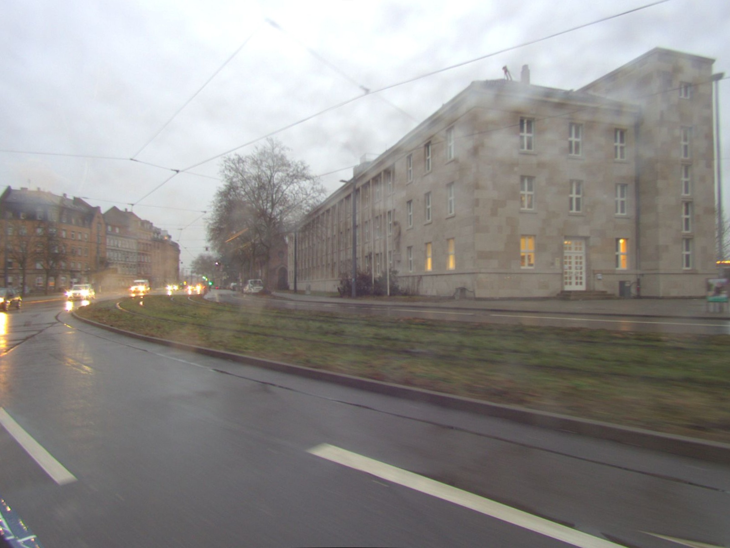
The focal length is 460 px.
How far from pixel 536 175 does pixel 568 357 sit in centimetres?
2241

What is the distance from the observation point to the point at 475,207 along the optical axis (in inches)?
1056

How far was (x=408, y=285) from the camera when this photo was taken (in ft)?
117

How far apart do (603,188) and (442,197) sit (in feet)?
33.6

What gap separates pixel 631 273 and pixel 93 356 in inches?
1223

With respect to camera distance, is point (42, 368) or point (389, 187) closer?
point (42, 368)

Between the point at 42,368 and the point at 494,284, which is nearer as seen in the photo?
the point at 42,368

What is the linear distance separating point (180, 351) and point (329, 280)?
53.4 metres

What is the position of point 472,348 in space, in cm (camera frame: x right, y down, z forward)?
(232, 155, 988)

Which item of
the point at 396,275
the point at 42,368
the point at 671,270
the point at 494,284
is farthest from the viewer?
the point at 396,275

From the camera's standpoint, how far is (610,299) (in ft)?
90.3

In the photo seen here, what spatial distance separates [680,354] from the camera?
882cm

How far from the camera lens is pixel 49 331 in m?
15.3

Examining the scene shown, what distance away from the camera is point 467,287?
27.5m

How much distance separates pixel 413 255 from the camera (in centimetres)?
3501

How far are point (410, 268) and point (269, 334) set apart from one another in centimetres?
2463

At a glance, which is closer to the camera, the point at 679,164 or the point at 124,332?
the point at 124,332

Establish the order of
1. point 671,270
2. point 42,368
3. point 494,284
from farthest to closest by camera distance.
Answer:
1. point 671,270
2. point 494,284
3. point 42,368

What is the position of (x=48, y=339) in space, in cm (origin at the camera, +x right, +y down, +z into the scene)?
(-894, 178, 1259)

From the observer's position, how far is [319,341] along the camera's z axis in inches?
435

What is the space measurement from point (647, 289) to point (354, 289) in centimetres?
1928

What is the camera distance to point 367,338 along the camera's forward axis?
11660mm

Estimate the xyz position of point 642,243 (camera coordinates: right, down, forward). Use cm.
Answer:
(1804, -195, 3018)
